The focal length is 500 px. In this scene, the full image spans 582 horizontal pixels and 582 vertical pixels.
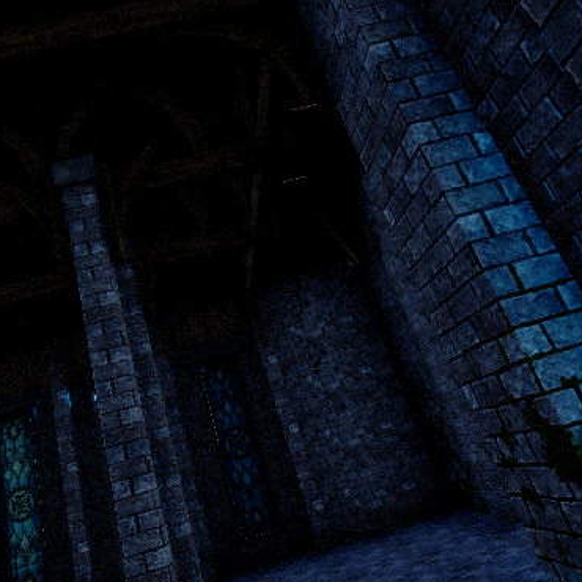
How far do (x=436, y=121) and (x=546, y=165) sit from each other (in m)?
0.79

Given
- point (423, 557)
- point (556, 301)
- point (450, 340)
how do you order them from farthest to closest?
point (423, 557), point (450, 340), point (556, 301)

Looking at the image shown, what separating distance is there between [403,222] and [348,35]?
1.63m

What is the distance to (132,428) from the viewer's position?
6.20m

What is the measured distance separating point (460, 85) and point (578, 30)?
1135 millimetres

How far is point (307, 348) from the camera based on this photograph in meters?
14.9

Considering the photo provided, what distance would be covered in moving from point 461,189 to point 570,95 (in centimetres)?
79

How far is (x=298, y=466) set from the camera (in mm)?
13746

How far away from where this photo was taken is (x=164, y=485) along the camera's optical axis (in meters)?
8.83

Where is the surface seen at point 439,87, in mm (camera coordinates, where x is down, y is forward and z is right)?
(-1509, 3810, 1064)

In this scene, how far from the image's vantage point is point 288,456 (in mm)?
14049

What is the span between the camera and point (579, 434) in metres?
3.06

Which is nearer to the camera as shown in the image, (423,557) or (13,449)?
(423,557)

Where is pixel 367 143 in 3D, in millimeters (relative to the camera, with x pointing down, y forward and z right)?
(-1285, 4427, 632)

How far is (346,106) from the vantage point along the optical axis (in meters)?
4.61

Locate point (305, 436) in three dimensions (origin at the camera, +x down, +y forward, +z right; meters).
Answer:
(3.90, 14.08, 0.30)

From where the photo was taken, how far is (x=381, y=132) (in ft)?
13.5

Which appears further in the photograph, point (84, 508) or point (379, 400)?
point (379, 400)

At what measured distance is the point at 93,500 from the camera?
13.0 meters

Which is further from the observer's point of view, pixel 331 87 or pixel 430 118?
pixel 331 87

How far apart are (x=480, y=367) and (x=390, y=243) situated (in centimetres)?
912

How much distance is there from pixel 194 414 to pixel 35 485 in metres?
4.69

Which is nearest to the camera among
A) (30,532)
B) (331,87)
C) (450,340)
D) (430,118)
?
(430,118)
